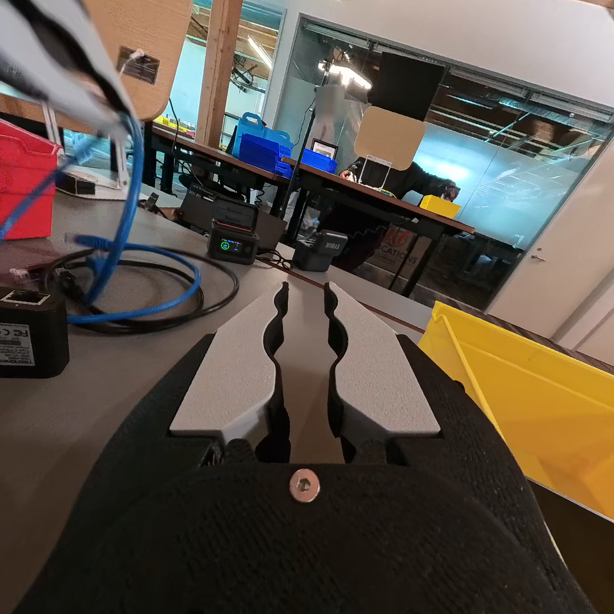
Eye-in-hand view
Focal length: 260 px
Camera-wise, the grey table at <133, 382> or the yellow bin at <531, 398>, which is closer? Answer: grey table
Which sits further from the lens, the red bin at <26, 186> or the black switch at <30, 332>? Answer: red bin
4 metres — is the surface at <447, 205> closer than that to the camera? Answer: yes
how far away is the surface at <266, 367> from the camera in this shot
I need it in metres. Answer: 0.082
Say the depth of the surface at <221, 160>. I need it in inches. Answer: 69.6
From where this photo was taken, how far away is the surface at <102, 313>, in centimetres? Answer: 22.0
